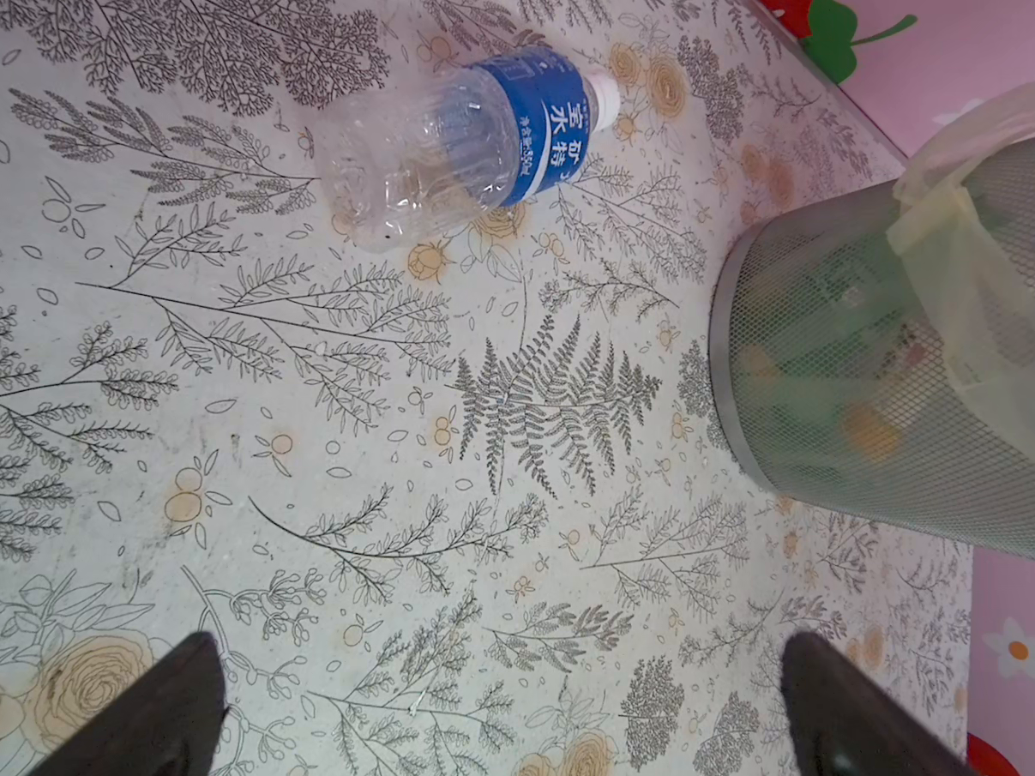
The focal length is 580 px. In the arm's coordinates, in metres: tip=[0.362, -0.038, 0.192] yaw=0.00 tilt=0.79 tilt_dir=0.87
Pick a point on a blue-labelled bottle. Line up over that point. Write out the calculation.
Blue-labelled bottle: at (500, 156)
Going straight down, the gripper lands at: (263, 506)
Offset right in the picture ≈ 0.078 m
Offset up in the picture ≈ 0.140 m
Picture right, in the arm's axes = (cos(yaw), sin(yaw)) = (cos(0.00), sin(0.00)) = (1.000, 0.000)
Picture up, in the arm's axes = (-sin(yaw), cos(yaw)) = (0.000, 1.000)
Move = offset right * picture right + offset up * picture up = 0.078 * (1.000, 0.000) + 0.140 * (0.000, 1.000) = (0.078, 0.140) m
Goal = tip + move = (0.362, -0.038) + (0.078, 0.140) = (0.440, 0.102) m
Distance to move = sqrt(0.078^2 + 0.140^2) = 0.160 m
Lined up before the move (within 0.02 m)? 0.160 >= 0.02, so no
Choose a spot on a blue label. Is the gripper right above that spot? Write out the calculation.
Blue label: at (540, 78)
Going straight down, the gripper lands at: (263, 506)
Offset right in the picture ≈ 0.097 m
Offset up in the picture ≈ 0.178 m
Picture right, in the arm's axes = (cos(yaw), sin(yaw)) = (cos(0.00), sin(0.00)) = (1.000, 0.000)
Picture up, in the arm's axes = (-sin(yaw), cos(yaw)) = (0.000, 1.000)
Move = offset right * picture right + offset up * picture up = 0.097 * (1.000, 0.000) + 0.178 * (0.000, 1.000) = (0.097, 0.178) m
Goal = tip + move = (0.362, -0.038) + (0.097, 0.178) = (0.459, 0.140) m
Distance to move = sqrt(0.097^2 + 0.178^2) = 0.203 m
Lined up (within 0.02 m)? 0.203 >= 0.02, so no
